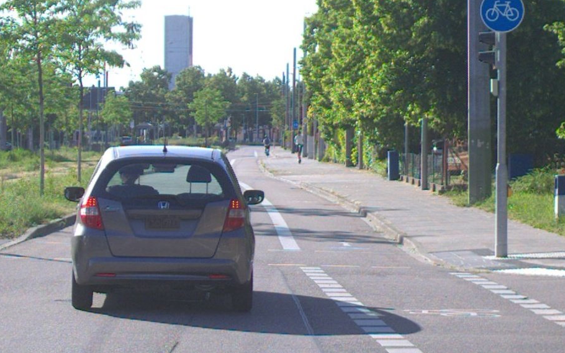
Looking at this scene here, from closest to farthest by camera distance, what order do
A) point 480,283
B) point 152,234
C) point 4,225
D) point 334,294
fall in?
point 152,234
point 334,294
point 480,283
point 4,225

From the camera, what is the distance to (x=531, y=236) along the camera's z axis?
35656 mm

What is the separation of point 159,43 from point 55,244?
24744 mm

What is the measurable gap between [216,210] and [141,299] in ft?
3.88

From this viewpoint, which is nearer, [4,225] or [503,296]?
[503,296]

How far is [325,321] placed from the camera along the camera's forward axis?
63.0ft

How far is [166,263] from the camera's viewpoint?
18.4 m

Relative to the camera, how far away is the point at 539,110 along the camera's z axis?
54525 mm

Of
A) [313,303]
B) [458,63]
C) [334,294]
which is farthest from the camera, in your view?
[458,63]

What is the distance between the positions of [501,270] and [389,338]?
1024cm

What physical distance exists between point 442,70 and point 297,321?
37.4 m

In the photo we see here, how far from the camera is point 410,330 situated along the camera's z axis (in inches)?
734

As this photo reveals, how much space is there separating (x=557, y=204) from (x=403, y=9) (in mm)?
12906

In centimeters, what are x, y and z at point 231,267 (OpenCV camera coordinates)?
(-44, 78, 1843)

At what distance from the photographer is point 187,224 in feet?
60.5

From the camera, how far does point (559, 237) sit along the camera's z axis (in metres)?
35.2

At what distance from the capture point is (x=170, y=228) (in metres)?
18.5

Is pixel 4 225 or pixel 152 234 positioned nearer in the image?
pixel 152 234

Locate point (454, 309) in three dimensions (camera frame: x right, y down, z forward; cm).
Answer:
(166, 127, 2058)

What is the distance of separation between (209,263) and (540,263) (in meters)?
11.3

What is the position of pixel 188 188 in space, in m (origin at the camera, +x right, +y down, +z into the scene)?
(-0.82, 0.11, 18.50)

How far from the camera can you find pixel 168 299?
61.1 ft

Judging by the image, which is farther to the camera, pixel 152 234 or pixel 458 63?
pixel 458 63
